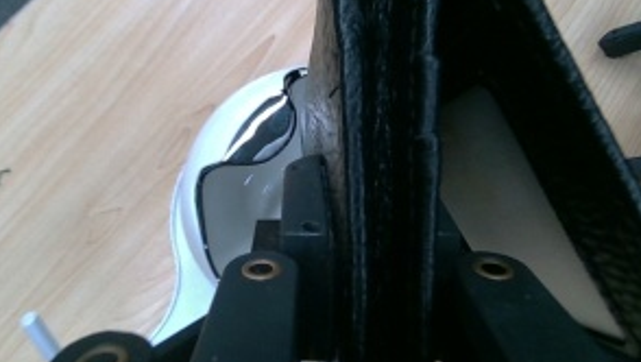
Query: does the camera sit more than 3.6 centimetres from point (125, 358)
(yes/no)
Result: Yes
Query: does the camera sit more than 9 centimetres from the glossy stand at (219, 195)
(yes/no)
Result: Yes
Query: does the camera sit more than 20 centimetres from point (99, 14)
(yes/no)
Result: Yes
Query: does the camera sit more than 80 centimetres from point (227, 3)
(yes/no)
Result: No
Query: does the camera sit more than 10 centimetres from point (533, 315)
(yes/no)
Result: No
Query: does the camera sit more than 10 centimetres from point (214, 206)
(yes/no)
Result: Yes
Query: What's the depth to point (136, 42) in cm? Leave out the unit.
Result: 36.1
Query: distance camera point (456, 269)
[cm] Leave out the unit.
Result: 7.6
